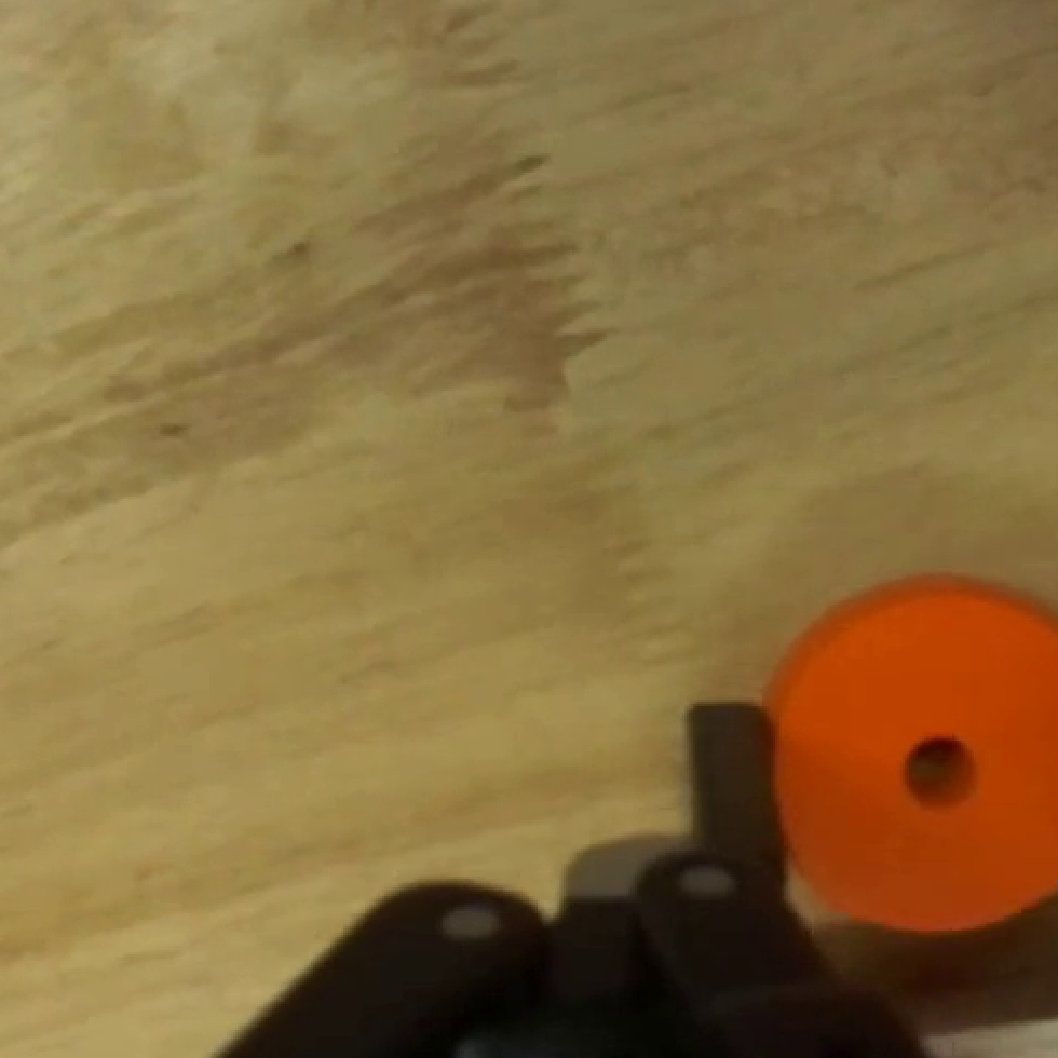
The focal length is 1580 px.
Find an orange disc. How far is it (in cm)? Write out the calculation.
Position in the image: (933, 698)
Opposite edges: (923, 577), (967, 928)
Size in pixels = sqrt((967 - 923)**2 + (928 - 577)**2) = 354 px
Actual size ~ 3.8 cm
Distance = focal length * actual size / size in pixels = 1580 * 3.8 / 354 = 17.0 cm
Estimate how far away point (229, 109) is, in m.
0.17
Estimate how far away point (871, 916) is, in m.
0.17
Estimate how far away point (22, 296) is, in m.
0.17
